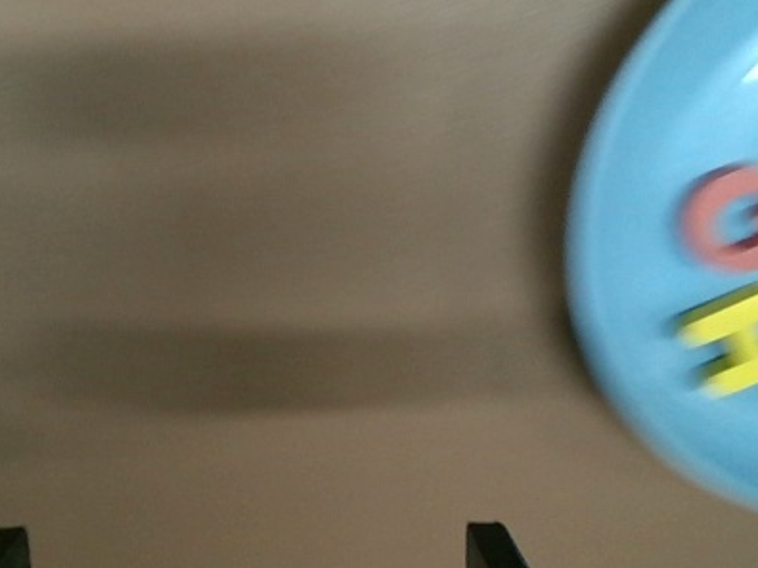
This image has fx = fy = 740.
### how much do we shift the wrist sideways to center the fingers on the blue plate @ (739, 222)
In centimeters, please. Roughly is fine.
Should be 15 cm right.

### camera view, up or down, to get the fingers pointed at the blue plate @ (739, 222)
Direction: up.

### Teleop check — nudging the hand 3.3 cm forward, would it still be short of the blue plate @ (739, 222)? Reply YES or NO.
YES

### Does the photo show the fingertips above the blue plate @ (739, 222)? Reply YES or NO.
NO.

